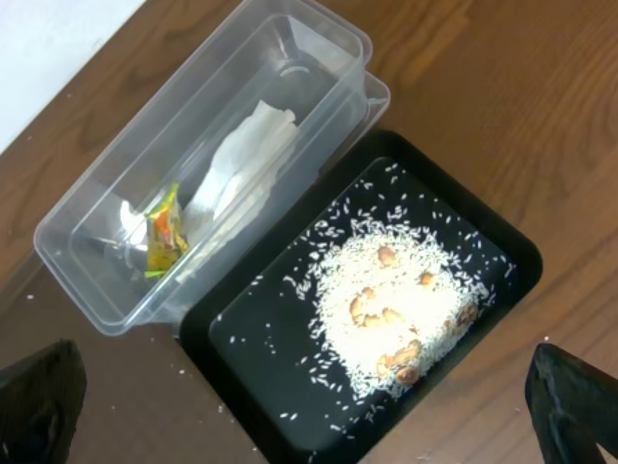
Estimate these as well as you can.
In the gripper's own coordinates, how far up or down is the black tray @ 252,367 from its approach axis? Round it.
down by 23 centimetres
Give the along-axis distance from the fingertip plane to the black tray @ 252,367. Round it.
roughly 25 centimetres
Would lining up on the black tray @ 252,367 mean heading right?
no
